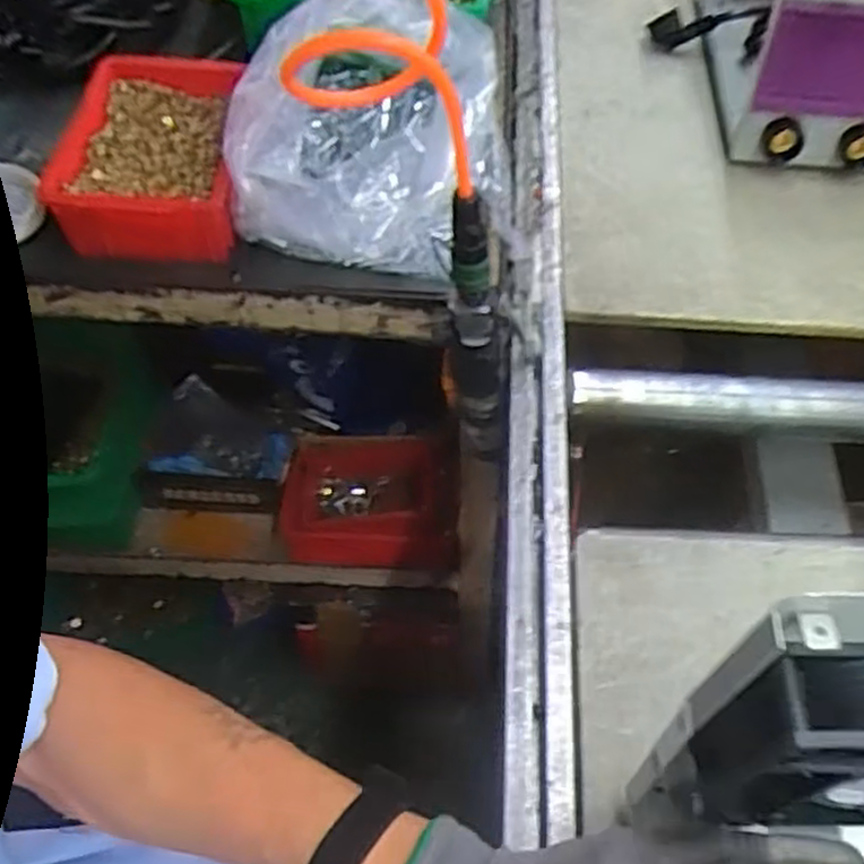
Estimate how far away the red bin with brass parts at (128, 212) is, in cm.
69.0
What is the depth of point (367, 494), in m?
0.954
